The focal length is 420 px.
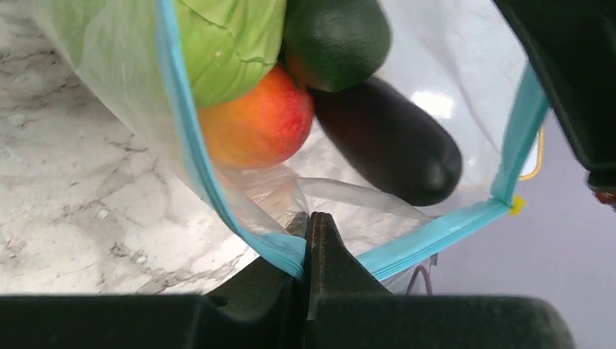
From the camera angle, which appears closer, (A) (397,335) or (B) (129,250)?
(A) (397,335)

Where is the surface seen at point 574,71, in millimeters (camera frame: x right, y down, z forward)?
(86, -33, 129)

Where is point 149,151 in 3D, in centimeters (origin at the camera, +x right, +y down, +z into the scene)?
(-11.0, -1.6, 29.8)

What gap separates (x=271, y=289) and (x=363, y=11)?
0.485 feet

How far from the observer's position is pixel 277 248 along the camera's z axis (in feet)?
0.348

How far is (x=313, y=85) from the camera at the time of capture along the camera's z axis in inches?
8.14

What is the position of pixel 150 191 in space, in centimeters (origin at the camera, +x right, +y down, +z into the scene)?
(-11.0, 1.2, 30.2)

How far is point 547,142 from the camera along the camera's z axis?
0.587m

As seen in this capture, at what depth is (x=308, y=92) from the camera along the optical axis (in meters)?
0.222

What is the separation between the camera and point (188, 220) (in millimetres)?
330

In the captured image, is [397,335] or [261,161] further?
[261,161]

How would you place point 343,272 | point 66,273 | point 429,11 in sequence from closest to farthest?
point 343,272 < point 66,273 < point 429,11

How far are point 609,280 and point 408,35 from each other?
45.0 centimetres

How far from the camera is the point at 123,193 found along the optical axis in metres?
0.288

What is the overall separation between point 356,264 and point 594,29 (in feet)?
0.319

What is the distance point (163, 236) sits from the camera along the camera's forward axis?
315 mm

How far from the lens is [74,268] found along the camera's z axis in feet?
0.884

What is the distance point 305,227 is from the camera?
127mm

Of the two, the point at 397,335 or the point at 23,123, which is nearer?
the point at 397,335

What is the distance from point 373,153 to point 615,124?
107mm

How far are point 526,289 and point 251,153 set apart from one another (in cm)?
60.3

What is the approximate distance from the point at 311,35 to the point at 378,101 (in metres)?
0.053

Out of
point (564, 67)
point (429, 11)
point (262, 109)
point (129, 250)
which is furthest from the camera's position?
point (429, 11)
